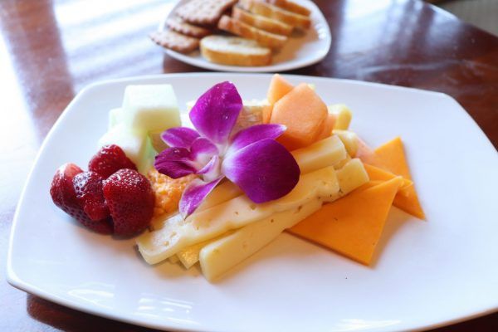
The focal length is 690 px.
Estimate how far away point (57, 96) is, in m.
0.447
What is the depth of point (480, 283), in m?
0.308
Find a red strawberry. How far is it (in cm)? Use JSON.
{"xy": [71, 200], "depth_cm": 31.9}
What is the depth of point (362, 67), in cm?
48.5
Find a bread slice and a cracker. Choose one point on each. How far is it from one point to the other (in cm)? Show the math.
Bread slice: at (234, 51), depth: about 46.0 cm
Cracker: at (175, 41), depth: about 47.4 cm
Offset across the image: about 4.2 cm
Depth offset = 47.4 - 46.0 = 1.4 cm
Distance = sqrt(offset across the image^2 + depth offset^2) = sqrt(4.2^2 + 1.4^2) = 4.4 cm
